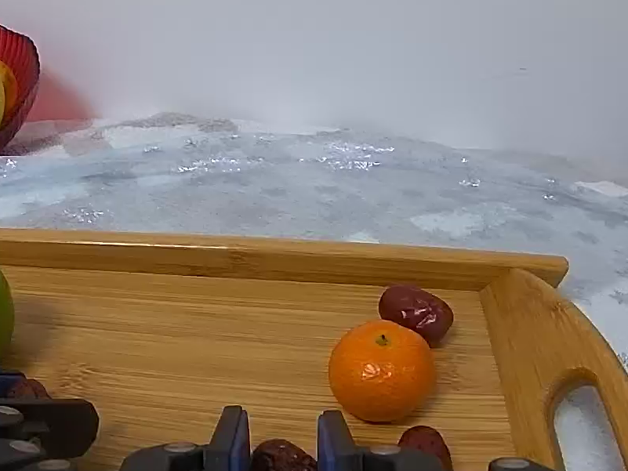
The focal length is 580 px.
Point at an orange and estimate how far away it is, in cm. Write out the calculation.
Position in the image: (379, 368)
Opposite edges: (328, 371), (434, 371)
Apparent size = 434 - 328 = 106 px
True size ~ 3.7 cm
Distance from the camera = focal length * true size / apparent size = 580 * 3.7 / 106 = 20.2 cm
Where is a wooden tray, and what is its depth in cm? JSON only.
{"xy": [162, 329], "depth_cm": 24.4}
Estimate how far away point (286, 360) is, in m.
0.23
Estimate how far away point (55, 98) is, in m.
0.61
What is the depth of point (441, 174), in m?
0.42
